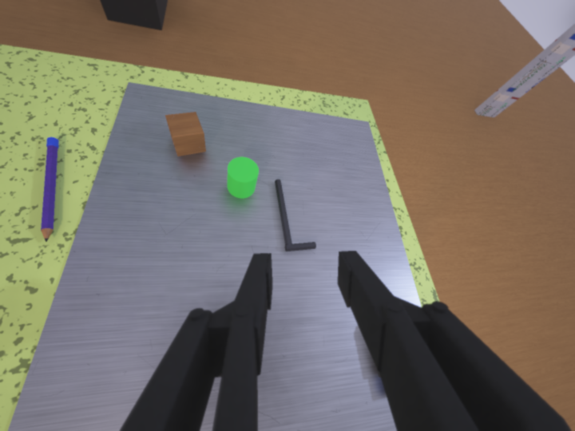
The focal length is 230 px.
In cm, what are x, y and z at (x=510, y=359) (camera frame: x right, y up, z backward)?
(109.6, -70.8, -112.8)

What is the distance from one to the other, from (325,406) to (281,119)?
11.82 inches

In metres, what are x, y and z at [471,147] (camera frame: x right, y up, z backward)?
(1.467, 0.544, -1.831)

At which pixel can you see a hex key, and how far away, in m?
[286,225], 0.228 m

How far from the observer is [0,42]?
1192 millimetres

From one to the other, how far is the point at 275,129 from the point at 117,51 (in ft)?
5.57

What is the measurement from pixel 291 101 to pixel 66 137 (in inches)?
9.94

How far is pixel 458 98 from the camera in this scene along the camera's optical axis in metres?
2.12

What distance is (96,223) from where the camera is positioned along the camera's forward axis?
0.633 ft

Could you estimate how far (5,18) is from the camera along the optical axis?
4.152 feet

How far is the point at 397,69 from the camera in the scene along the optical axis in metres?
2.07

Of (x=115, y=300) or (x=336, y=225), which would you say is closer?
(x=115, y=300)

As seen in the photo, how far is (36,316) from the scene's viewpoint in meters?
0.16

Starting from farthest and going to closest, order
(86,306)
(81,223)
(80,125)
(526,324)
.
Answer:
(526,324) > (80,125) > (81,223) > (86,306)

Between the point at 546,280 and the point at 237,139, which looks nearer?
the point at 237,139

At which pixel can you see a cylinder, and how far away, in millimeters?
(242, 177), 211 millimeters

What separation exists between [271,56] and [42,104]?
5.990 ft

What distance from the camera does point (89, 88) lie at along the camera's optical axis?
249 mm

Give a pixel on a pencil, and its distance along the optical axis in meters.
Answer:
[49, 187], 0.191 meters

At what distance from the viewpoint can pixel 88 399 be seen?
5.83 inches

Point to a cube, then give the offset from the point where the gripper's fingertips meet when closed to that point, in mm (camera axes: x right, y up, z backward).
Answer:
(186, 133), offset (-106, 108, -89)
